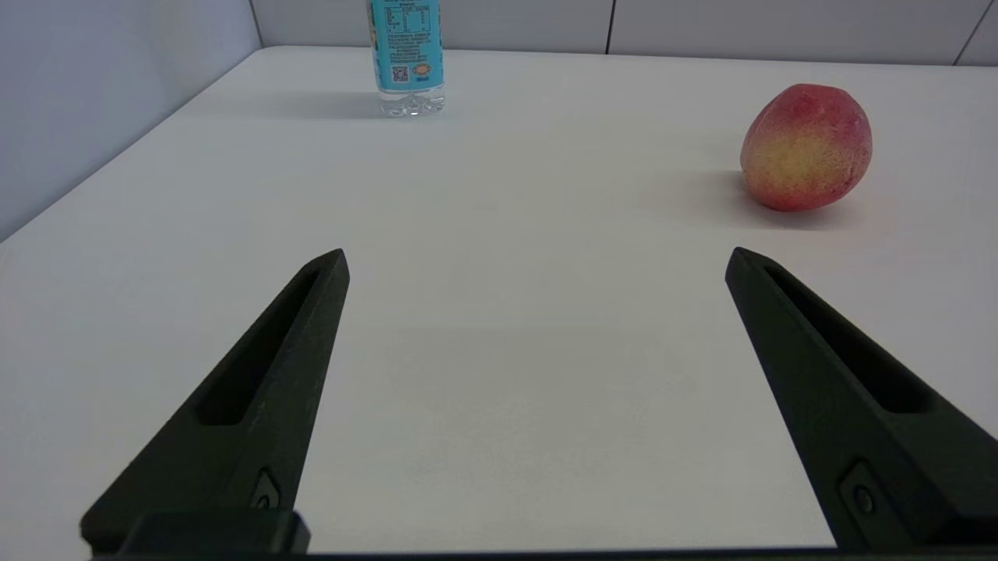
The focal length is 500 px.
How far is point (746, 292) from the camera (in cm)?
11.4
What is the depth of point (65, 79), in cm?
33.3
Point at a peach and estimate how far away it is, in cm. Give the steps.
Position in the image: (808, 141)
Edge pixels: (805, 84), (805, 209)
Apparent size = 209 - 84 = 125 px
Physical size ≈ 7.5 cm
Distance = focal length · physical size / apparent size = 500 · 7.5 / 125 = 30.0 cm
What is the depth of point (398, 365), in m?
0.23
